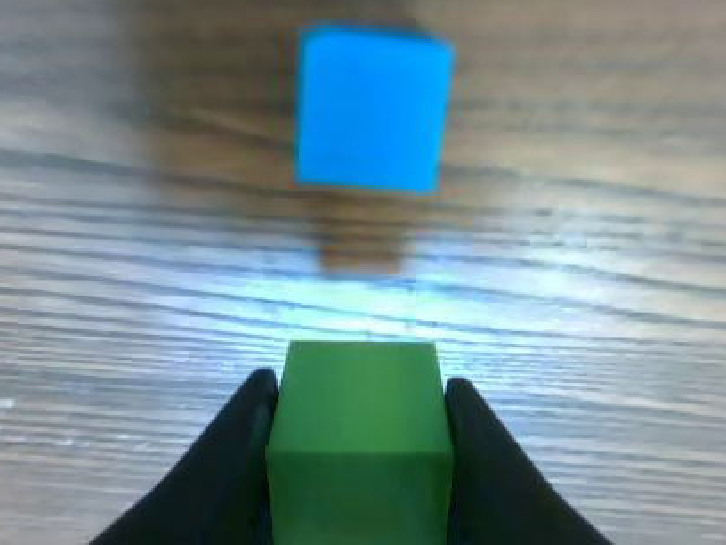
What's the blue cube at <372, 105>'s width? About 1.1 in.
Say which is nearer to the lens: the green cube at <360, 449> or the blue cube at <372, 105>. The green cube.
